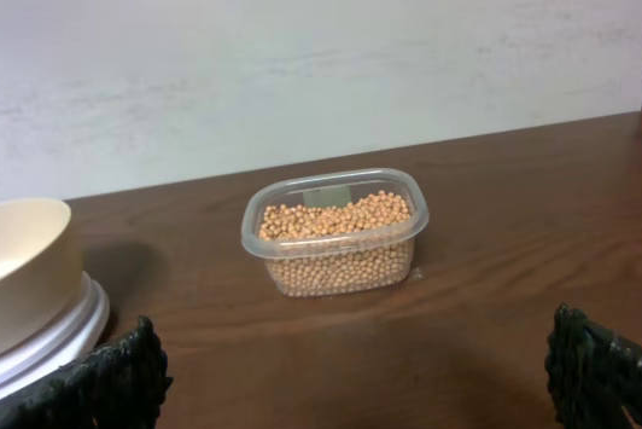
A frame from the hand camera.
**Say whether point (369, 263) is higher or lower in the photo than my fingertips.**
Higher.

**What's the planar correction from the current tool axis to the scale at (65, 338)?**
0.222 metres left and 0.143 metres down.

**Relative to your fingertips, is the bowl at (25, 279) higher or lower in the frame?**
Higher.

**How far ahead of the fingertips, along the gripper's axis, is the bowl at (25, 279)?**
About 0.152 metres.

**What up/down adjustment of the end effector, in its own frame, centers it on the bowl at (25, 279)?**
0.081 metres down.

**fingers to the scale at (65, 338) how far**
About 0.311 metres.

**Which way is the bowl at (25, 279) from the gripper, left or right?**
Left.

